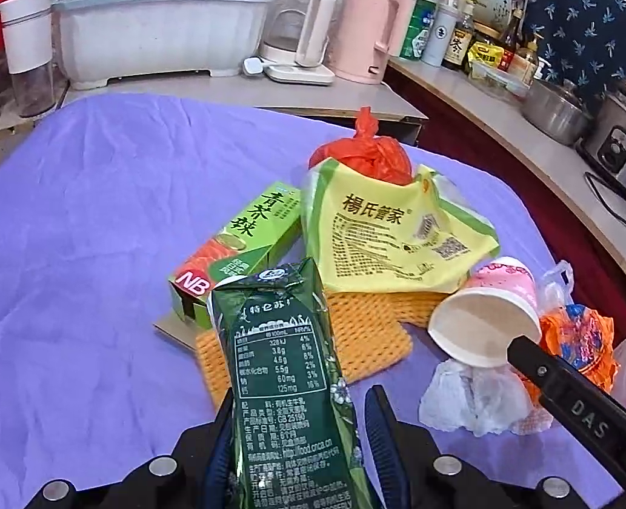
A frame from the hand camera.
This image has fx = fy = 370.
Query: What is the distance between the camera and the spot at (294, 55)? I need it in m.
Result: 0.677m
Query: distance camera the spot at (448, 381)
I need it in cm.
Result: 24.2cm
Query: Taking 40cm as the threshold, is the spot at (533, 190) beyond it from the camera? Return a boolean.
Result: true
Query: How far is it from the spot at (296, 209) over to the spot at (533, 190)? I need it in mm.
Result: 523mm
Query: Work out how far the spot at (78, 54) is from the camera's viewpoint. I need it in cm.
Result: 47.0cm
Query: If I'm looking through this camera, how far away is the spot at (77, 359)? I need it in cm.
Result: 19.1cm
